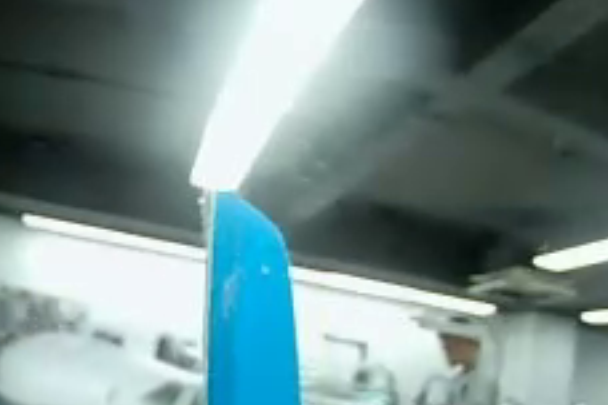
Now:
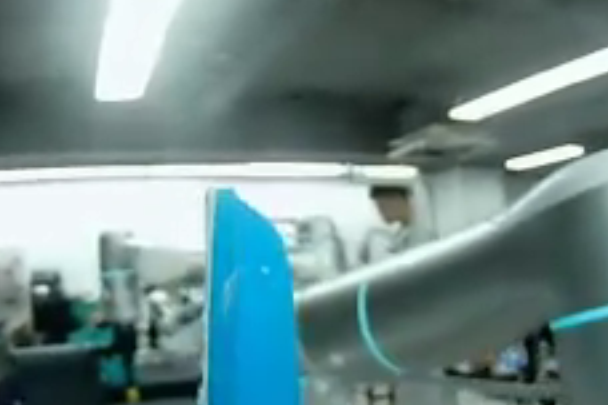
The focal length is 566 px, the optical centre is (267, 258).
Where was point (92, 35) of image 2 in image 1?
[198, 117]
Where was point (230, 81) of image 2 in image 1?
[326, 190]
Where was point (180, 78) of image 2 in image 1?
[275, 176]
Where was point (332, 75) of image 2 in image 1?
[426, 202]
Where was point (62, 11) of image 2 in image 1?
[174, 88]
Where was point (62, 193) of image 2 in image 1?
[141, 262]
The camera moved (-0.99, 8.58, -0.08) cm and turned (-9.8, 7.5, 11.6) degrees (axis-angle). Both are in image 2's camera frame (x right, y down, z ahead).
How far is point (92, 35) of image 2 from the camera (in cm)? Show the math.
Match in image 1: (198, 117)
Lens distortion: too large to triangulate
Depth: about 368.4 cm
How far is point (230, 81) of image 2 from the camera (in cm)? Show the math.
Match in image 1: (326, 190)
Lens distortion: too large to triangulate
Depth: about 419.1 cm
